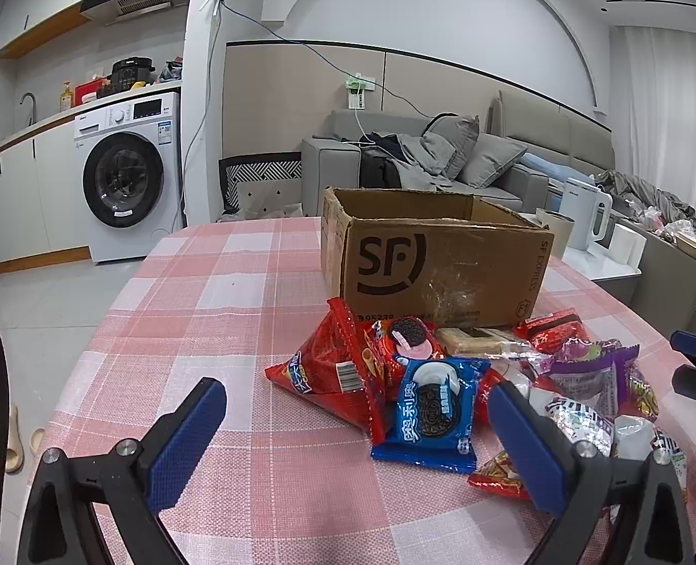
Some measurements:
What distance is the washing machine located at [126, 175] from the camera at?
Approximately 132.7 centimeters.
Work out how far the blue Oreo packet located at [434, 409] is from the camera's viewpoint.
Approximately 17.7 centimeters.
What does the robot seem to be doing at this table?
It seems to be sorting or packing snacks, perhaps into the cardboard box.
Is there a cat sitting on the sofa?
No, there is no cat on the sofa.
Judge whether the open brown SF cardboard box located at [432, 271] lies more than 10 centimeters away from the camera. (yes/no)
Yes.
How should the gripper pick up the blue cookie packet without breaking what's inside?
Grip it gently by the edges.
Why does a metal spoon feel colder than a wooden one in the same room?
Metal conducts heat away from your hand faster than wood does.
